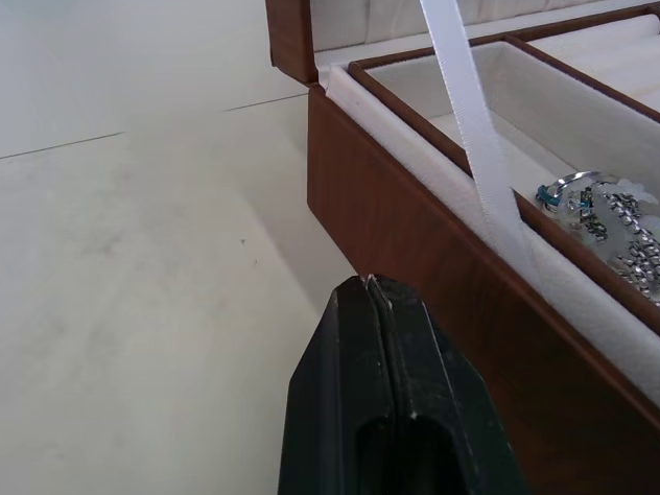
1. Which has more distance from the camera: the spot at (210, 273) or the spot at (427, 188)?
the spot at (210, 273)
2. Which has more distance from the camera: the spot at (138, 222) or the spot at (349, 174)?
the spot at (138, 222)
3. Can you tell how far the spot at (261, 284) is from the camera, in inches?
5.8in
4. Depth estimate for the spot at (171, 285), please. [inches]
5.7in
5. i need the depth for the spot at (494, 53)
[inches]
6.4in
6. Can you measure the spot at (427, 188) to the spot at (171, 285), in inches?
3.7in
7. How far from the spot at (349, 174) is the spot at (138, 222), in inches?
3.6in
